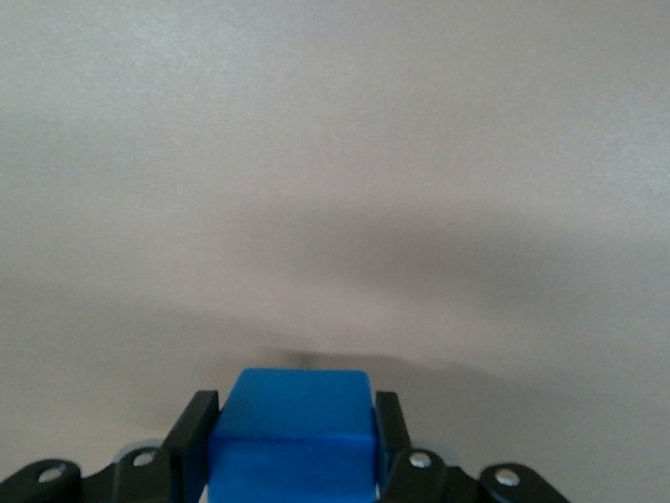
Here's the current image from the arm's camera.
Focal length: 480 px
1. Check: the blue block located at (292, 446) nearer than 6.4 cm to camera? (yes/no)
no
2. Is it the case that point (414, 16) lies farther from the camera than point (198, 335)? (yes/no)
no
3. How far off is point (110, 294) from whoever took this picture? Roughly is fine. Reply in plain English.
The depth of point (110, 294) is 22 cm.
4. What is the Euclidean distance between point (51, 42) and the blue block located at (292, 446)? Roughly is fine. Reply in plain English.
Between point (51, 42) and the blue block located at (292, 446), the distance is 19 cm.
